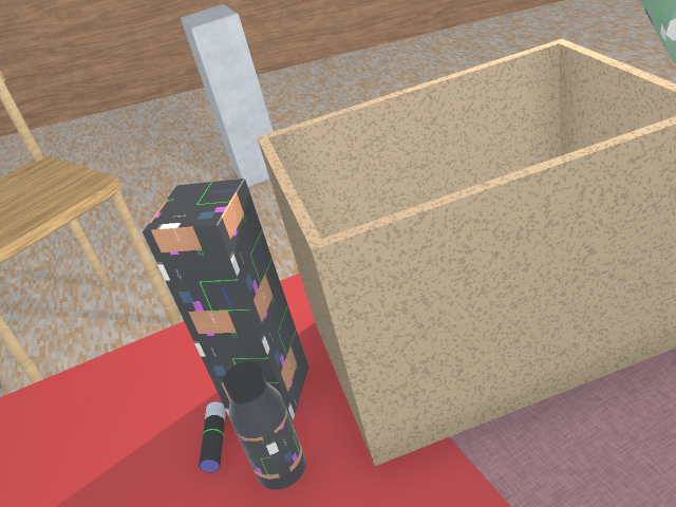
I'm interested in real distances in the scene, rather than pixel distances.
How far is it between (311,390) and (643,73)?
1.293 feet

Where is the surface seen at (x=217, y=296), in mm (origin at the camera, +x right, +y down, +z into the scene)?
(-95, 34, 499)

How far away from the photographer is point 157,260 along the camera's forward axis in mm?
487

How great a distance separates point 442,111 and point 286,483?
0.354m

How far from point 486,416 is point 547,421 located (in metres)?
0.049

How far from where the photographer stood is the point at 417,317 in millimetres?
449

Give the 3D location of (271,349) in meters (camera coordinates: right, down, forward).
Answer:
(-0.056, 0.081, 0.540)

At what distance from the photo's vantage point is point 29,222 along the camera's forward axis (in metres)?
1.467

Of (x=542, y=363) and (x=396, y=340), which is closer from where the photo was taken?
(x=396, y=340)

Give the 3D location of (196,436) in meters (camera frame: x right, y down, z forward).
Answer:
(-0.130, 0.170, 0.588)

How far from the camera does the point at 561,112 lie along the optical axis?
2.041ft

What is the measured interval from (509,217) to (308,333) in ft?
1.002

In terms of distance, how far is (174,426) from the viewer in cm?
60.5

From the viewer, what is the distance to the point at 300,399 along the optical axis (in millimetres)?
598

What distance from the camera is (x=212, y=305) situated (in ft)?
1.659

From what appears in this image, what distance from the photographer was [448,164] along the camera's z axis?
619 millimetres

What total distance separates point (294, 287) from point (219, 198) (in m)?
0.270

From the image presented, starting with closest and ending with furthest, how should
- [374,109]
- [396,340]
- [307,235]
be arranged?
[307,235] → [396,340] → [374,109]

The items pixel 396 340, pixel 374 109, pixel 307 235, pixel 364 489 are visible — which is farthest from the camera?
pixel 374 109

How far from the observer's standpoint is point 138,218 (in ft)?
7.825

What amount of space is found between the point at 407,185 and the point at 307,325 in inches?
7.33

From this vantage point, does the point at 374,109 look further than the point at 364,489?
Yes
